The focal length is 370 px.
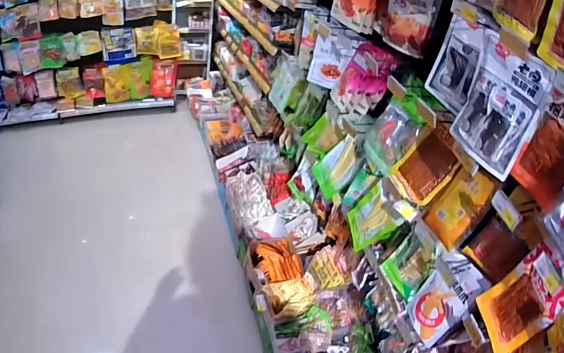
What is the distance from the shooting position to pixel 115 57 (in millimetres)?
2299

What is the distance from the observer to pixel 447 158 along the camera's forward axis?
3.277 feet

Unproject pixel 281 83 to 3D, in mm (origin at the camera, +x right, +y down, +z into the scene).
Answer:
(12, -444, 1734)

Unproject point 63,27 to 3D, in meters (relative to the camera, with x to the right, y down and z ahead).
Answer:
(-1.401, -1.049, 1.995)

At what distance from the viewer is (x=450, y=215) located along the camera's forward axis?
913 millimetres

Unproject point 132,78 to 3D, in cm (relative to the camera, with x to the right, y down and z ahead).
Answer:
(-106.8, -73.3, 244.7)

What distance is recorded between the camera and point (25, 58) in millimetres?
1925

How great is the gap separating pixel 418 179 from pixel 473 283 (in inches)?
13.60

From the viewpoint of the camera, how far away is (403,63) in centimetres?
120.8

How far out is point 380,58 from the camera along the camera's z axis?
125.0 cm

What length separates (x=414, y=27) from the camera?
1082 millimetres

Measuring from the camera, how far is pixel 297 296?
4.661ft

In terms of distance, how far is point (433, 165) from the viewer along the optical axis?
103.1 cm
